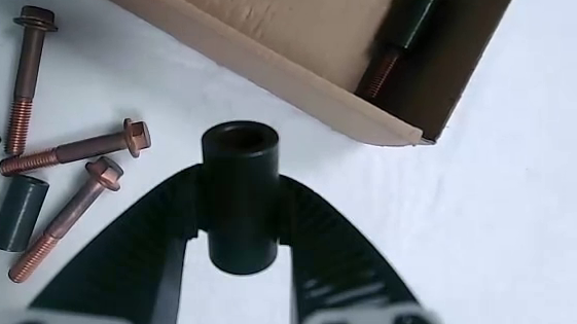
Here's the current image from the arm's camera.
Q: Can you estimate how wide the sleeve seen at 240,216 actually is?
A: 1.9 cm
